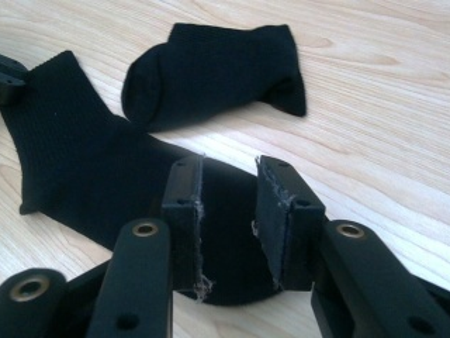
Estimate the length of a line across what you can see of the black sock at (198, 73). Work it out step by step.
Physical span ~ 12.9 cm
Opposite edges: (125, 82), (297, 63)
Apparent span = sqrt((297 - 125)**2 + (82 - 63)**2) = 173 px
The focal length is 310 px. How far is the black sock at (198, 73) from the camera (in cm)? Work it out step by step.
Distance from the camera = focal length * physical span / apparent span = 310 * 12.9 / 173 = 23.1 cm
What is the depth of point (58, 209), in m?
0.195
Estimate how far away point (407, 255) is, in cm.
16.1
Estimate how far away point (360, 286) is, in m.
0.053
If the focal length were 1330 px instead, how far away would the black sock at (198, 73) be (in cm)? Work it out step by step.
Distance from the camera = focal length * physical span / apparent span = 1330 * 12.9 / 173 = 99.2 cm
